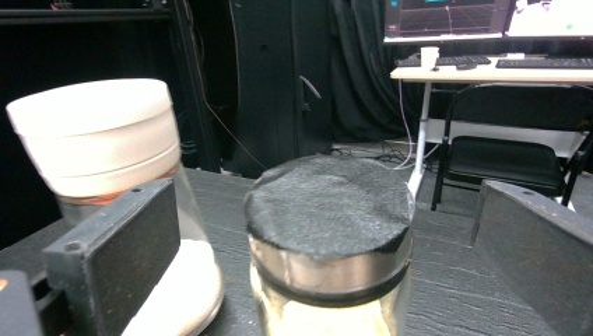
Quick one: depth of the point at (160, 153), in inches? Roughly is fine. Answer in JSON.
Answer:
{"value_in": 5}
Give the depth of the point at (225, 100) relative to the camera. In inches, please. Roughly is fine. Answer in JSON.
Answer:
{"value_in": 67}
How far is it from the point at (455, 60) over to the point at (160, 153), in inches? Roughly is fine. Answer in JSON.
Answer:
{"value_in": 66}
